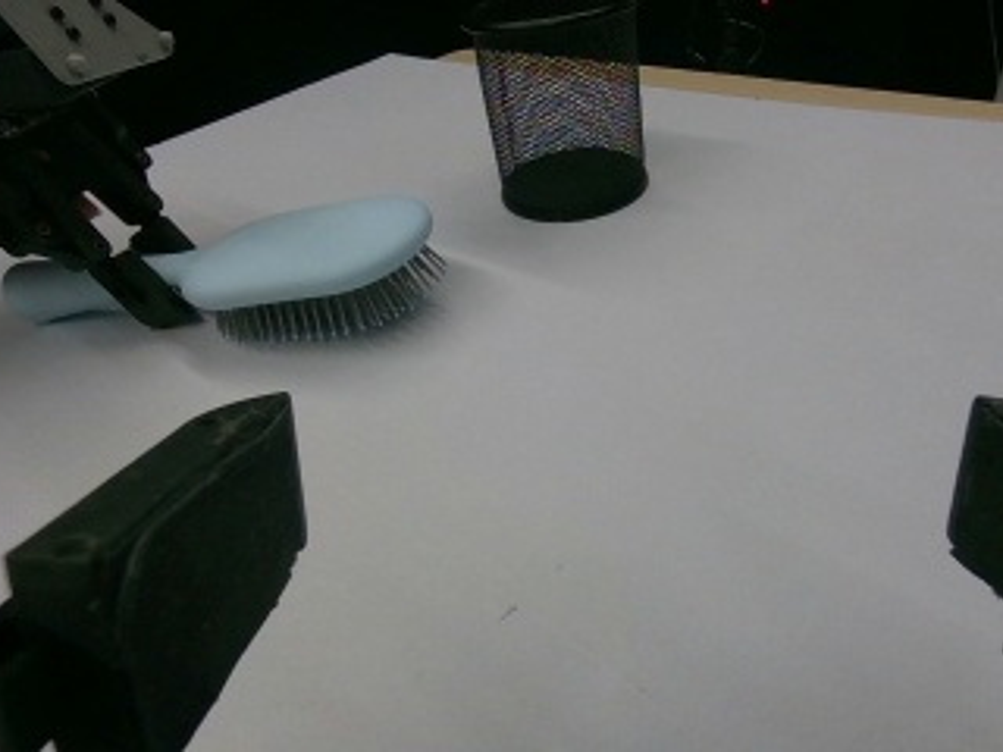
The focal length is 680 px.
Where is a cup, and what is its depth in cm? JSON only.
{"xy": [556, 45], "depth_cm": 30.1}
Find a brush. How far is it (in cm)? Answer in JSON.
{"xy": [327, 271], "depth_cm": 26.8}
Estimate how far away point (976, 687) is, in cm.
15.8
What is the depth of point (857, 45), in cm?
163.4
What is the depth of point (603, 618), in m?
0.184
